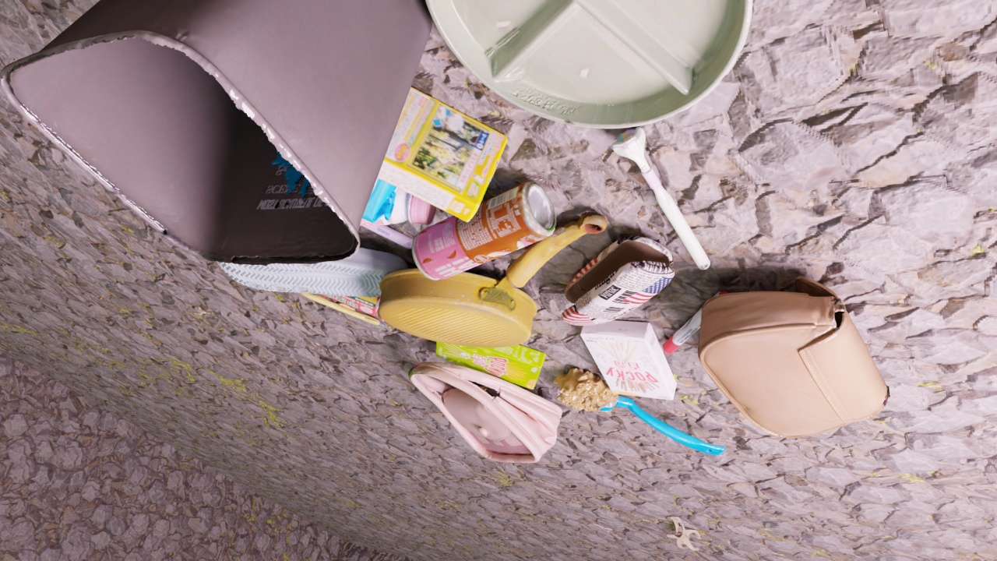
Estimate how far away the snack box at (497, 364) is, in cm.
103.7
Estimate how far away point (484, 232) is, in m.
0.692
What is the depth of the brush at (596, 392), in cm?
101.1
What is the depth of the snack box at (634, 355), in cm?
91.2
